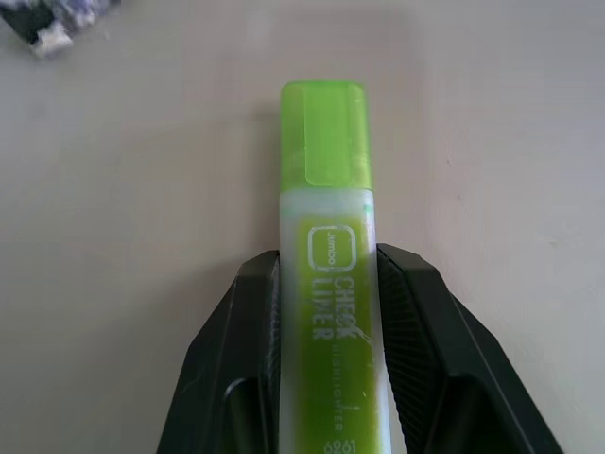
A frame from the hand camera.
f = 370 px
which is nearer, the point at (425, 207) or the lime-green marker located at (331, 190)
The lime-green marker located at (331, 190).
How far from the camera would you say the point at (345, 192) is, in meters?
0.090 meters.
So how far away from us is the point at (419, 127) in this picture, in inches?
4.6 inches.
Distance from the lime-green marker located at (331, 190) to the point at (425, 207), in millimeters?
37 millimeters.
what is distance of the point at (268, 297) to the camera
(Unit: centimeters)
6.9 centimeters.
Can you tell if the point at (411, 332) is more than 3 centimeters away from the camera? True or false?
True.
